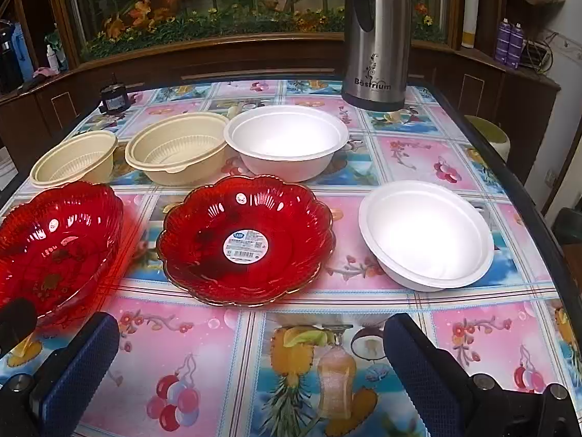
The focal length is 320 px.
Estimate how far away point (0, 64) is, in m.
1.167
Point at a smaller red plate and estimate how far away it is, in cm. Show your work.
Location: (247, 239)
Opposite edges: (165, 271), (328, 208)
Span in pixels = sqrt((328 - 165)^2 + (271 - 208)^2) = 175 px
Physical span ≈ 16.0 cm
Distance = focal length * physical span / span in pixels = 320 * 16.0 / 175 = 29.3 cm
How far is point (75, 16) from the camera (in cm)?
114.0
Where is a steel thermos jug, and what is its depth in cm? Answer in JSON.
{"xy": [376, 28], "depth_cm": 41.6}
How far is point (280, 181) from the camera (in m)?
0.333
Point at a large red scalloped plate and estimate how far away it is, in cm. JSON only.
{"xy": [51, 247], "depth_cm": 33.2}
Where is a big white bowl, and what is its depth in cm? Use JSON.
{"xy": [286, 141], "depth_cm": 42.3}
